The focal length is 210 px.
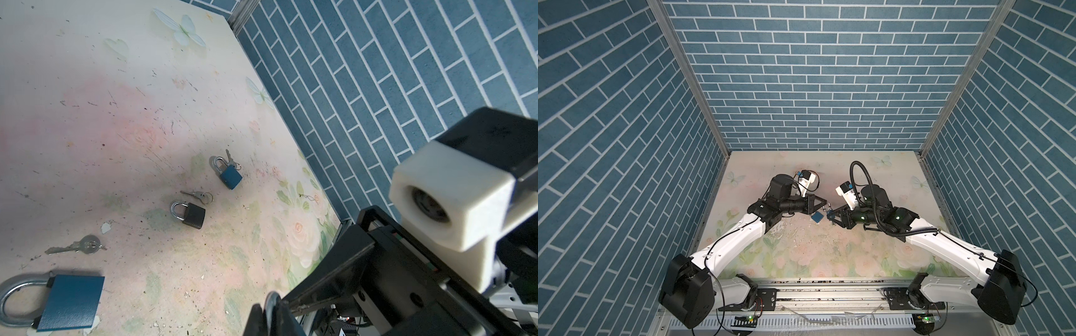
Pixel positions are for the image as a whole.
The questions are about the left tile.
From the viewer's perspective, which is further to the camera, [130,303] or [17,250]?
[130,303]

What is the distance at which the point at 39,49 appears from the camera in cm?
28.7

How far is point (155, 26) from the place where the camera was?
45.6 cm

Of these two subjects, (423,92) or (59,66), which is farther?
(423,92)

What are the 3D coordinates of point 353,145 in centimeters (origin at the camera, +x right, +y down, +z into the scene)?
(26.3, -6.0, 66.8)

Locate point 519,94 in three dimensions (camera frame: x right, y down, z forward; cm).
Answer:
(53.0, -14.2, 47.1)

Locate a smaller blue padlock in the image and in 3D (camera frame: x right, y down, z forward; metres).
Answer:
(230, 177), at (-0.074, 0.020, 0.408)

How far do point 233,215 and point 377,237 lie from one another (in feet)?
0.941

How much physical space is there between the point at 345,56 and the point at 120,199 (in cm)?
62.4

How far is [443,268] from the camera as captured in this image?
113 mm

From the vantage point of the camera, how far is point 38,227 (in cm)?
20.8

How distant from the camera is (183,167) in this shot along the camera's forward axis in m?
0.357

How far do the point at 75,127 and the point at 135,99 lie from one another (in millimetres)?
101

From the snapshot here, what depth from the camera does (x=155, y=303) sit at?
0.801 feet

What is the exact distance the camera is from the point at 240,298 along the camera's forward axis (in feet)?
1.059

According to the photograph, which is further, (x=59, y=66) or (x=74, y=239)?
(x=59, y=66)

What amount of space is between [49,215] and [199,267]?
17.8 centimetres

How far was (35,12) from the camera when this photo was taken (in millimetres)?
306
